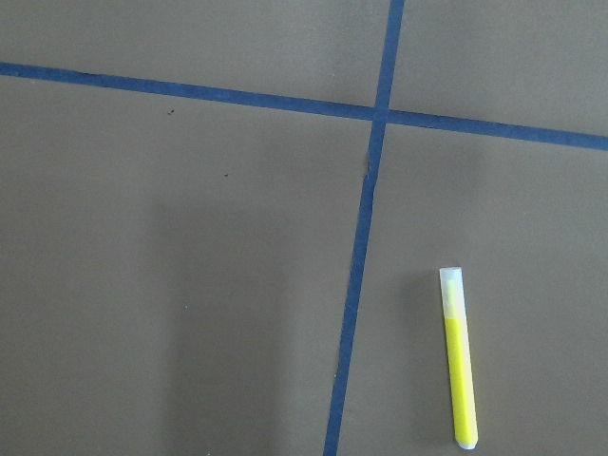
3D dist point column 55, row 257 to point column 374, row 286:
0.252 m
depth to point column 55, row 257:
0.348 m
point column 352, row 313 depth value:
0.334 m
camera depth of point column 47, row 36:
0.346 m
